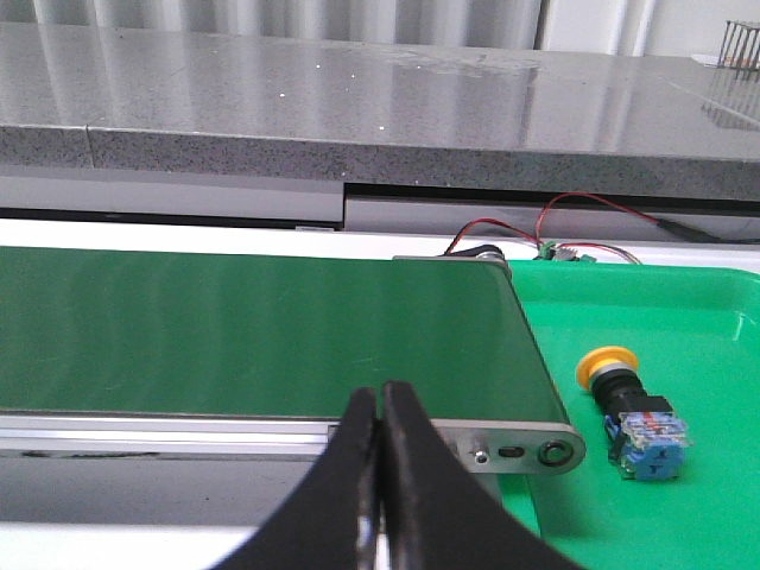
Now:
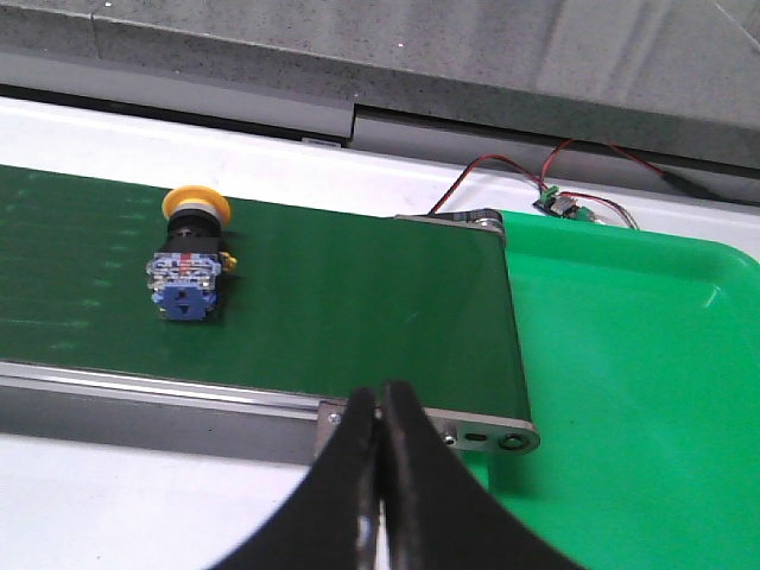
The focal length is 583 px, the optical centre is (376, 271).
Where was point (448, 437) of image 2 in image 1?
[479, 453]
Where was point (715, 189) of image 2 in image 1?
[714, 232]
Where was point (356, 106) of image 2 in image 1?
[346, 186]
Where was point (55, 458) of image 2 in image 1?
[28, 543]
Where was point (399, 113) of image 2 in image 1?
[387, 190]
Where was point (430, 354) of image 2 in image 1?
[446, 372]
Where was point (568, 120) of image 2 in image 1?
[552, 175]
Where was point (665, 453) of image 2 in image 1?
[732, 475]
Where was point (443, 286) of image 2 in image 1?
[451, 312]
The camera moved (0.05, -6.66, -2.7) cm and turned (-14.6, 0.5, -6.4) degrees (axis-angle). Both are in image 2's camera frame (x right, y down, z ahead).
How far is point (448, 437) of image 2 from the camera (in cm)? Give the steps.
In image 1: (479, 453)
Lens distortion: small
Without the rotation = (479, 453) rotated by (14.6, -0.5, 6.4) degrees = (457, 308)
Shift in y = 308 - 437 = -129 px
Pixels from centre = 308 - 271 = 37 px
Depth = (focal length * move down - pixels from centre * move ahead) / shift = (583 * (-6.66) - 37 * (-2.7)) / (-129) = (-3882.78 - (-99.9)) / (-129) = -3782.88 / (-129) = 29.3 cm
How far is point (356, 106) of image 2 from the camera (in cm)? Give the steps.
In image 1: (346, 186)
Lens distortion: small
Without the rotation = (346, 186) rotated by (14.6, -0.5, 6.4) degrees = (358, 22)
Shift in y = 22 - 106 = -84 px
Pixels from centre = 22 - 271 = -249 px
Depth = (focal length * move down - pixels from centre * move ahead) / shift = (583 * (-6.66) - (-249) * (-2.7)) / (-84) = (-3882.78 - 672.3) / (-84) = -4555.08 / (-84) = 54.2 cm
